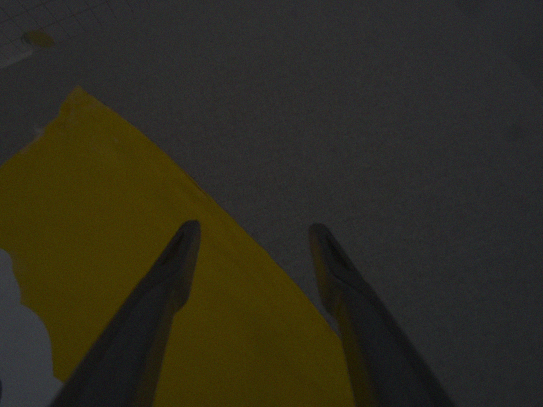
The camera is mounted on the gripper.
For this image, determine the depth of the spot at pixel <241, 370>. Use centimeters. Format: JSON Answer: {"value_cm": 16.1}
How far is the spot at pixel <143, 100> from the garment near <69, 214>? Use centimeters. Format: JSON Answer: {"value_cm": 12.0}
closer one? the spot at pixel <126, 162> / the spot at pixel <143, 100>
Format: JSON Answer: {"value": "spot at pixel <126, 162>"}
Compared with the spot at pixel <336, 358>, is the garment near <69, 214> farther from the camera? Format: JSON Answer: {"value": true}
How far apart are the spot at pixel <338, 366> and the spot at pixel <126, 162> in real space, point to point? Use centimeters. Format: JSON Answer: {"value_cm": 20.5}
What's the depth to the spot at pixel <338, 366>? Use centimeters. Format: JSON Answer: {"value_cm": 15.8}
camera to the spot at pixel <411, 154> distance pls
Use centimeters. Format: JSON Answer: {"value_cm": 20.7}
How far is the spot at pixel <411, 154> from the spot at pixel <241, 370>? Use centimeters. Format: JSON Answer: {"value_cm": 18.2}
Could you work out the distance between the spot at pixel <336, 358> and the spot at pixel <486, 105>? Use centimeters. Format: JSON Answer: {"value_cm": 20.9}
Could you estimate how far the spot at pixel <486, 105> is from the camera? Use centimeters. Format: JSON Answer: {"value_cm": 21.8}
